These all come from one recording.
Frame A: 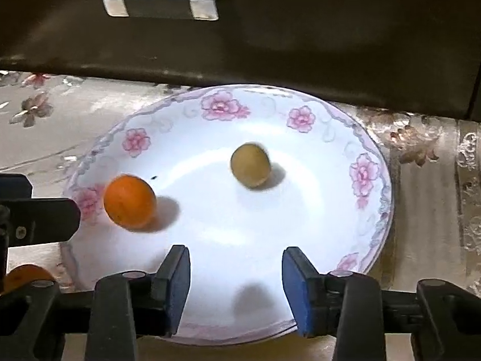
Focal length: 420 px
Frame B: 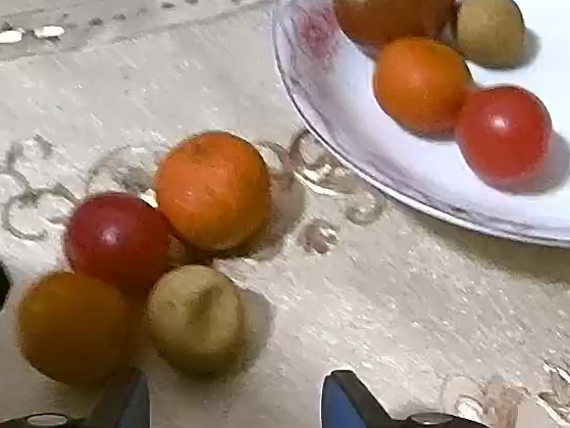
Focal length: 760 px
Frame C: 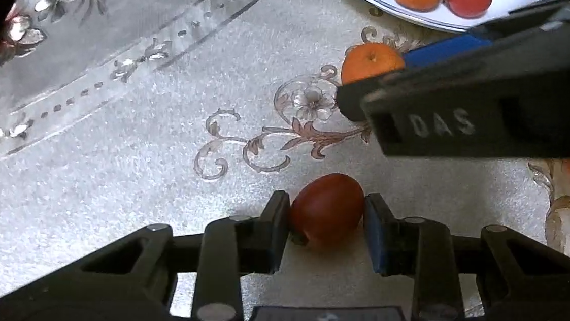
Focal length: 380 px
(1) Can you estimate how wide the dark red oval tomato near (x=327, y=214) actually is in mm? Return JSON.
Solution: {"result_mm": 28}
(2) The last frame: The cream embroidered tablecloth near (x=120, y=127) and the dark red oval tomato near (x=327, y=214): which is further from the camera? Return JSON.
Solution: {"result": "cream embroidered tablecloth"}
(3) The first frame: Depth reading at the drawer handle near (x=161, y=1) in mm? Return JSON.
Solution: {"result_mm": 275}
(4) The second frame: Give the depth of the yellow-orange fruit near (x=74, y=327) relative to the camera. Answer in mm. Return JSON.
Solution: {"result_mm": 192}
